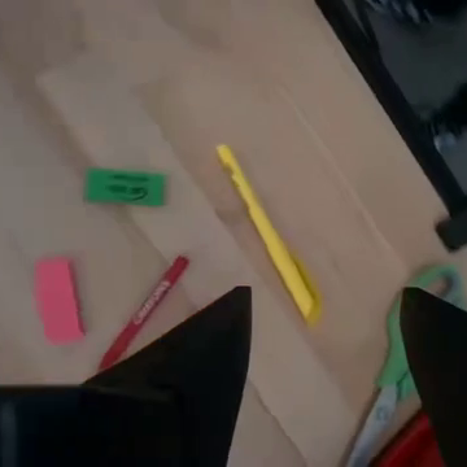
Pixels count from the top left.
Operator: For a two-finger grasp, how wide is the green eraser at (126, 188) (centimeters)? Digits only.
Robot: 2.1
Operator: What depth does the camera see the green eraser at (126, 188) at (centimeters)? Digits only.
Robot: 26.6
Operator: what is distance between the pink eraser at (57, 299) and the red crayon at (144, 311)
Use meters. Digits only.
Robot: 0.051
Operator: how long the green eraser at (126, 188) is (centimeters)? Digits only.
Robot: 4.8
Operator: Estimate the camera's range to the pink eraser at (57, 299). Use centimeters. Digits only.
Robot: 25.2
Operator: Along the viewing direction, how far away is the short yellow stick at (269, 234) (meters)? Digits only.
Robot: 0.284
